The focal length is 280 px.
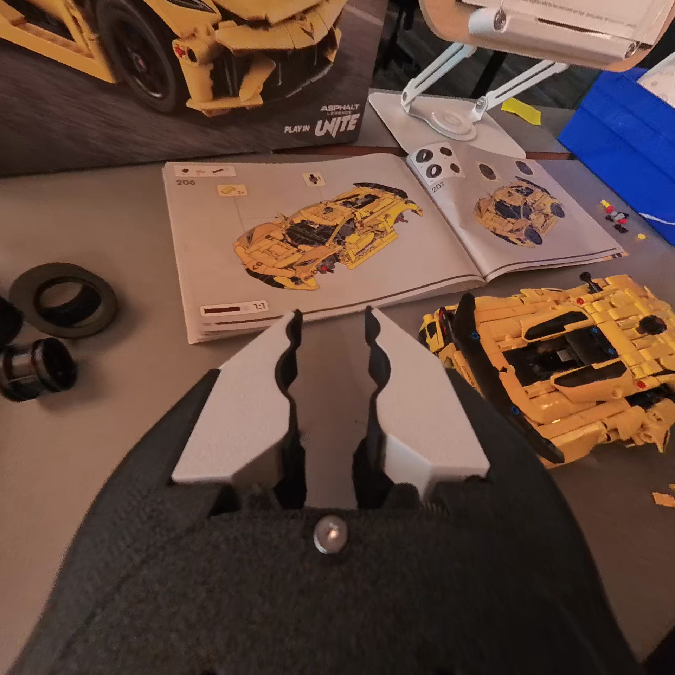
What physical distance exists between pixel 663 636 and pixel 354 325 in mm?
270

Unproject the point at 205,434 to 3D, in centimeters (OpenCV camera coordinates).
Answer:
(-3.3, 2.5, 7.2)

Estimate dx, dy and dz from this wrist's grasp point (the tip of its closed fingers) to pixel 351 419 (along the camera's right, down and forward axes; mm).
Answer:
(9, 70, 40)

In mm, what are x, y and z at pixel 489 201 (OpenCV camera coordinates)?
(181, -162, 337)

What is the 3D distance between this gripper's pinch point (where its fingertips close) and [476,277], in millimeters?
175

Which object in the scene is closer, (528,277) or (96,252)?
(96,252)

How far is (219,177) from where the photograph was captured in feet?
0.887

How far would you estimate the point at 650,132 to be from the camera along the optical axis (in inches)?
15.61

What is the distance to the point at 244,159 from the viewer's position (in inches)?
11.66

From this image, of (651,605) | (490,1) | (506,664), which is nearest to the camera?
(506,664)

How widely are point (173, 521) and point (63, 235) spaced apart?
0.850 feet

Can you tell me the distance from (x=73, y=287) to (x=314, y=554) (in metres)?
0.240

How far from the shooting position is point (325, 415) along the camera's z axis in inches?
7.51

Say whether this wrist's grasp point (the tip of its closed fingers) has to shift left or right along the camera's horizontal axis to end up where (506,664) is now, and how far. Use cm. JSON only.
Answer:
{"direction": "right", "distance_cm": 2.2}

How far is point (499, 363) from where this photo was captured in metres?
0.178

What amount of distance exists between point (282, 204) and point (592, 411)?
291mm

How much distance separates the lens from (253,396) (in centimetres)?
8.3

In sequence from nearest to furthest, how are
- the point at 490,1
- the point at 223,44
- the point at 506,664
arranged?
the point at 506,664
the point at 223,44
the point at 490,1

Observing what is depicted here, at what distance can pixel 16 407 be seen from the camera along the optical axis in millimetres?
156

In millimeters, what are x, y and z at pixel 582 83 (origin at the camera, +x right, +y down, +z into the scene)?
(2182, -2261, 2520)

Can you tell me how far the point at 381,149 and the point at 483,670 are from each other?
0.438 meters

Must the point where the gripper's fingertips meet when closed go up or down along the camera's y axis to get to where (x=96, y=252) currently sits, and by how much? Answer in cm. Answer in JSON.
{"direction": "up", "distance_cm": 4.9}

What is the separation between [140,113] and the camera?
231 millimetres

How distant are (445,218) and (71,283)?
0.334 meters

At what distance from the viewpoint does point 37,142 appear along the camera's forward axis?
215 millimetres

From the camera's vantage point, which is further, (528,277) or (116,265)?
(528,277)

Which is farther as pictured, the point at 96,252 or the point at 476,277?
the point at 476,277
